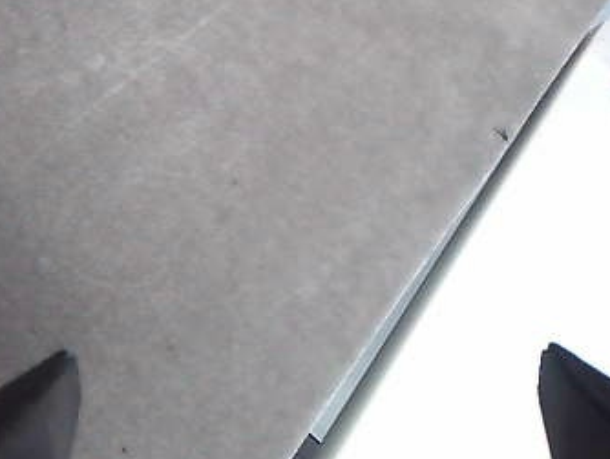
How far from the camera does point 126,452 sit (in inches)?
11.20

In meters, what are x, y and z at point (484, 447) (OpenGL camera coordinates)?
(0.075, -0.090, -0.351)

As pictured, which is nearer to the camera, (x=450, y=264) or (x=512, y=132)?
(x=450, y=264)

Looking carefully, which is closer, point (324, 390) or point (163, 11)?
point (324, 390)

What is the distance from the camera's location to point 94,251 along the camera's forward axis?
0.301 metres

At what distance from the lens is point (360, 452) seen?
325mm

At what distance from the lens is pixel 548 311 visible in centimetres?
39.2

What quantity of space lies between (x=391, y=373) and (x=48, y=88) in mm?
176

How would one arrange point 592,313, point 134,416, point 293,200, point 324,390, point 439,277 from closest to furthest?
point 134,416 < point 324,390 < point 293,200 < point 439,277 < point 592,313

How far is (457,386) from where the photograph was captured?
0.355 meters

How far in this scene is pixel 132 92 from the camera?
32.8 centimetres

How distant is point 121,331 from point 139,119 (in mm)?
85

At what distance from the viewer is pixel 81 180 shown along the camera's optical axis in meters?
0.307

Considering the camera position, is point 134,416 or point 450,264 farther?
point 450,264

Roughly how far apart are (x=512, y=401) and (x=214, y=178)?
16.1cm

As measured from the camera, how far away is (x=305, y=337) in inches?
12.94

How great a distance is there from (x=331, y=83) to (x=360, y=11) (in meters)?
0.049

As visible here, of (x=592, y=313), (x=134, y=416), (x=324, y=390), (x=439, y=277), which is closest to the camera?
(x=134, y=416)

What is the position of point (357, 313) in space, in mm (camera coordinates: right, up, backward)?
(21, -34, -343)

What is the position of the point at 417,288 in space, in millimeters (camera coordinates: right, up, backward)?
(50, -26, -372)

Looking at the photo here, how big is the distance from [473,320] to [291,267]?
0.091 m

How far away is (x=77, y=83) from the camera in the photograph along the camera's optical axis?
1.045 ft

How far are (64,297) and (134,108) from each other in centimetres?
8.1
